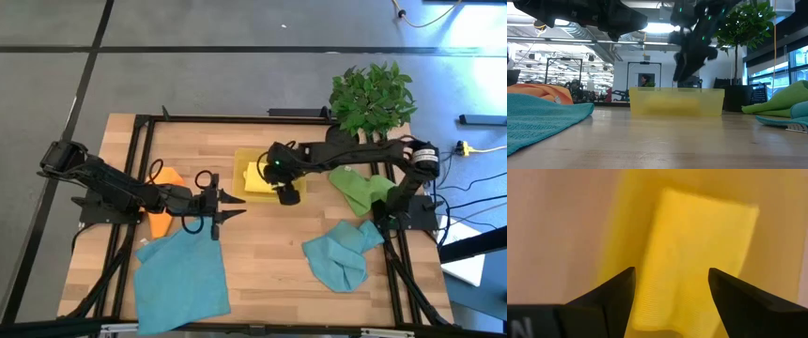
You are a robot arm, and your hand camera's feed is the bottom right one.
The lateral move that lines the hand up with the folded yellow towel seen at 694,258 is 4 cm right.
